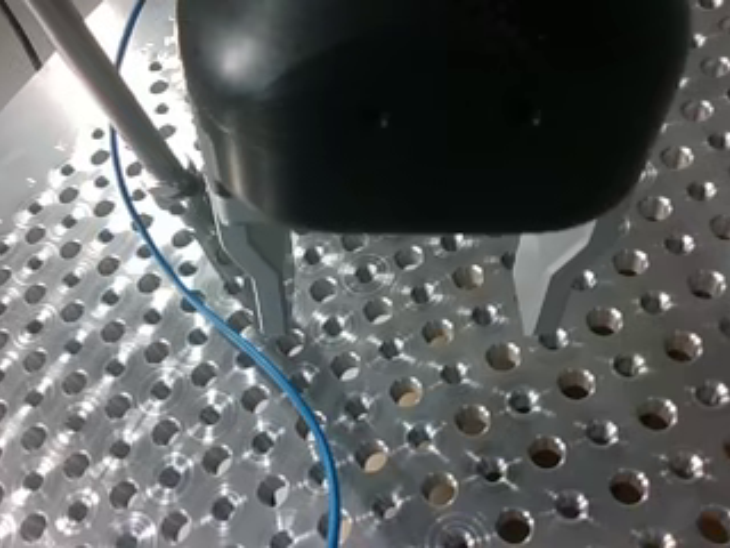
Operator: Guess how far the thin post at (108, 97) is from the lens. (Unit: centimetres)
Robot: About 21.5 cm
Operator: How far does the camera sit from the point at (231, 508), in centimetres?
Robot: About 18.6 cm
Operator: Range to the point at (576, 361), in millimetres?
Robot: About 184 mm
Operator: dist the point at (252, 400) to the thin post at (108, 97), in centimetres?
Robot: About 10.3 cm
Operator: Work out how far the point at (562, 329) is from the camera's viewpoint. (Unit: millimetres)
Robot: About 189 mm
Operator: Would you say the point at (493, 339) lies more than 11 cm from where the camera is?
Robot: Yep
